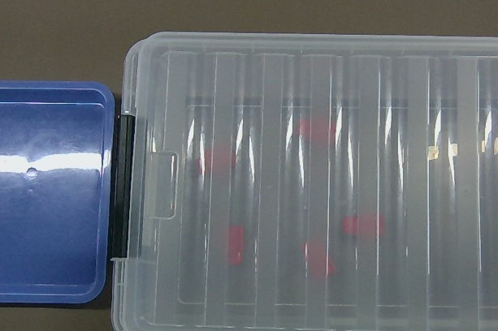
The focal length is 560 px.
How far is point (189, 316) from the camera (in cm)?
67.3
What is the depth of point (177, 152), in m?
0.695
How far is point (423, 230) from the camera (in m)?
0.675
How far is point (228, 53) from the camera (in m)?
0.701
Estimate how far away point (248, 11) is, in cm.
89.3
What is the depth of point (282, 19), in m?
0.889
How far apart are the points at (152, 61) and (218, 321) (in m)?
0.335
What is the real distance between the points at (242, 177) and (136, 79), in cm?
18.9
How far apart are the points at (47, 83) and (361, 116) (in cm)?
49.0
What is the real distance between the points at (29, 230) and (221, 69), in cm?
40.0
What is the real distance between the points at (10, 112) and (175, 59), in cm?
34.3
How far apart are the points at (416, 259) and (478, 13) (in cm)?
45.2
